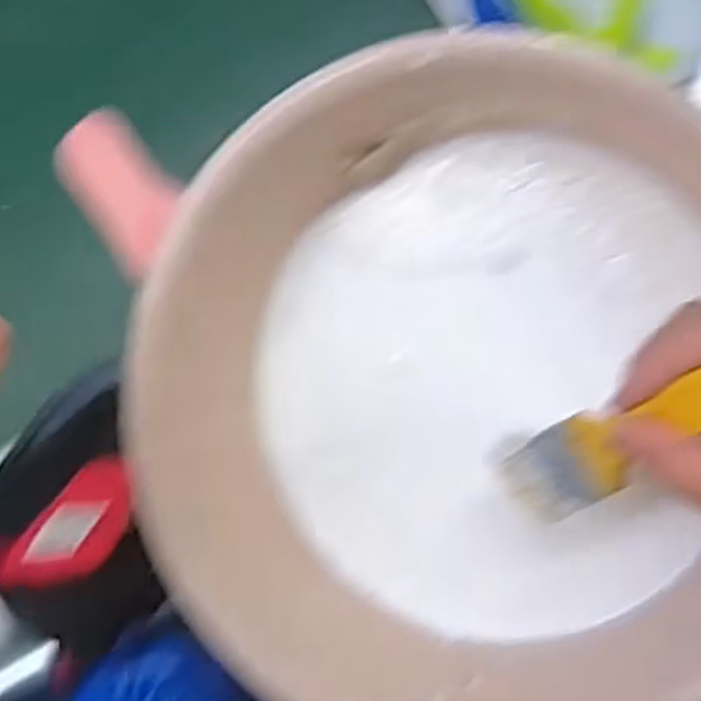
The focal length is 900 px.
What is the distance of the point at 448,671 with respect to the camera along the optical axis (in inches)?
17.32

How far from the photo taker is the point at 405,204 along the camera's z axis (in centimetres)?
45.5

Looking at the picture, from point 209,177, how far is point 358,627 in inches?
8.84

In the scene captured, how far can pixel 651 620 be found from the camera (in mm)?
428

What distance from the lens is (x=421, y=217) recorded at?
17.93 inches

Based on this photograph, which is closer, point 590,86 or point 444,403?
point 590,86

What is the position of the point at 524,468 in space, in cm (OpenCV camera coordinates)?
(7.7, 5.0, 38.8)

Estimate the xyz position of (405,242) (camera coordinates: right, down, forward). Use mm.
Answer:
(30, -56, 459)

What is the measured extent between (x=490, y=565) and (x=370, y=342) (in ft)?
0.432

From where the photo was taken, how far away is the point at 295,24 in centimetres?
62.5

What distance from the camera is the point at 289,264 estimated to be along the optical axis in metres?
0.463

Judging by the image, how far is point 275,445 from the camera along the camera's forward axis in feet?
1.569

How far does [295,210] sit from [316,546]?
0.172m

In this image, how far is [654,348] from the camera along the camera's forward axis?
12.53 inches

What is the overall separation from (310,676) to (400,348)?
6.26 inches

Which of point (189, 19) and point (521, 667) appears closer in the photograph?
point (521, 667)

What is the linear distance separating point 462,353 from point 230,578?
153 mm

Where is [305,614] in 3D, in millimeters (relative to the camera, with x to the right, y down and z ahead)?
(-18, 124, 447)

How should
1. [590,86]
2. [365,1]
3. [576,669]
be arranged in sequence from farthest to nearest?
[365,1]
[576,669]
[590,86]

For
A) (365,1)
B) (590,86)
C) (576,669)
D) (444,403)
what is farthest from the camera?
(365,1)

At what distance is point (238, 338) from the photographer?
455 millimetres

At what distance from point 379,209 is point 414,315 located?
0.188 ft

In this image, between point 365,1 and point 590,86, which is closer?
point 590,86
